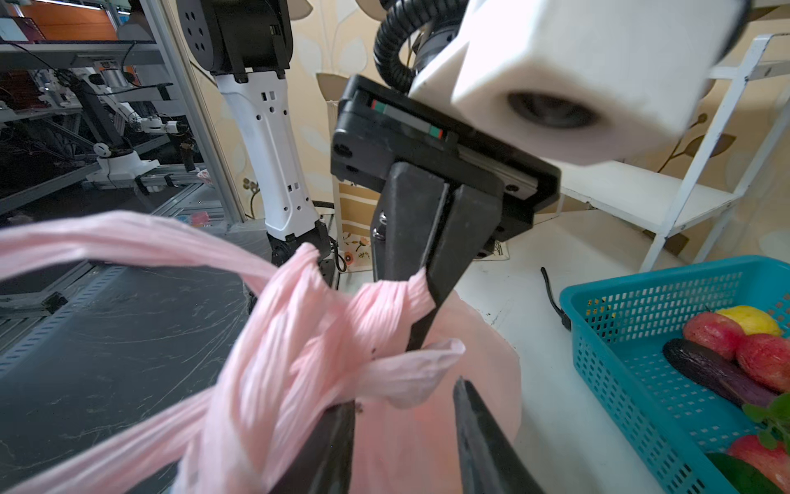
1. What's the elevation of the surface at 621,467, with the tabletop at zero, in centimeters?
0.0 centimetres
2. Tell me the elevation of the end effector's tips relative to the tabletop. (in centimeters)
26.3 centimetres
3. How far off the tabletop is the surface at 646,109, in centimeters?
34.8 centimetres
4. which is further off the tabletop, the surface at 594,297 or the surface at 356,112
The surface at 356,112
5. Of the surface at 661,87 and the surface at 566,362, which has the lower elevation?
The surface at 566,362
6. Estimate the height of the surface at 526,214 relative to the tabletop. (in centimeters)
29.2 centimetres
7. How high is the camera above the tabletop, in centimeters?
35.6 centimetres
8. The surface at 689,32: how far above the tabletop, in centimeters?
35.7 centimetres
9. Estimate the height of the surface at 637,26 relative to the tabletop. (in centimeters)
35.8 centimetres
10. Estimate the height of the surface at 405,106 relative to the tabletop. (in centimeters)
33.9 centimetres
